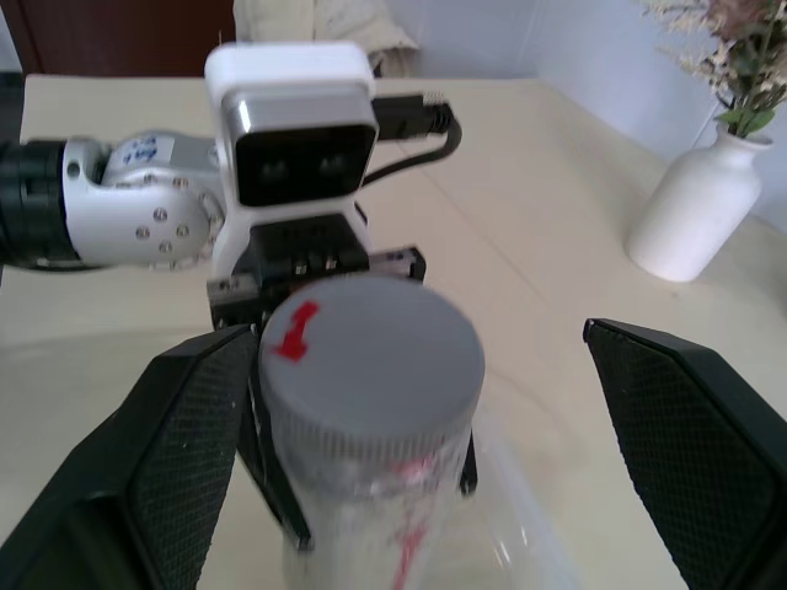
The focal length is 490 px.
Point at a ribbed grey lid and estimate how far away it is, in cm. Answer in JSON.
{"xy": [373, 377], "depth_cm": 10.0}
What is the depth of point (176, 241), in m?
0.225
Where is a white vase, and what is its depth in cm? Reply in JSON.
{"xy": [708, 189], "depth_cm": 43.8}
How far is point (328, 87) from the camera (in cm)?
13.8
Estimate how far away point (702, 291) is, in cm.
48.1
